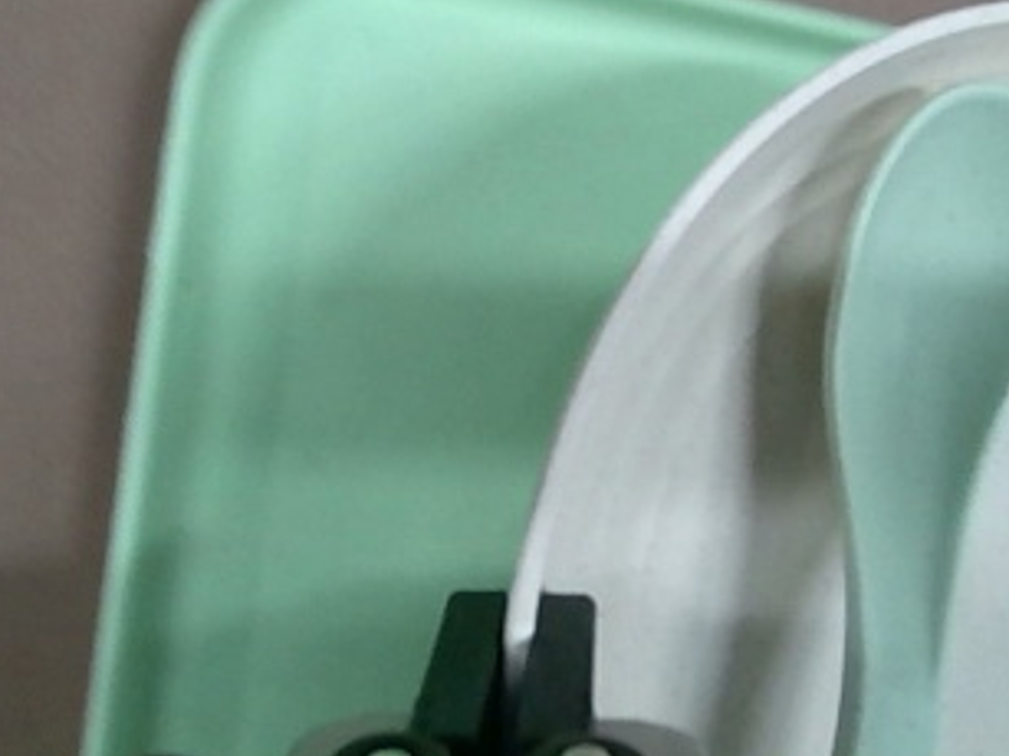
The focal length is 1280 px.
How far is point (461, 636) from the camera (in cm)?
15.0
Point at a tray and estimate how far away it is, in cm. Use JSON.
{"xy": [438, 126], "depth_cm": 22.4}
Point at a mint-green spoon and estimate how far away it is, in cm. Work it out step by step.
Location: (958, 225)
Opposite edges: (841, 701), (992, 85)
Span in pixels = √((992 - 841)² + (701 - 85)²) = 634 px
Physical span ≈ 9.4 cm
Depth = focal length × physical span / span in pixels = 1280 × 9.4 / 634 = 19.0 cm
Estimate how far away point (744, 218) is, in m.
0.184
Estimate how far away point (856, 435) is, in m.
0.184
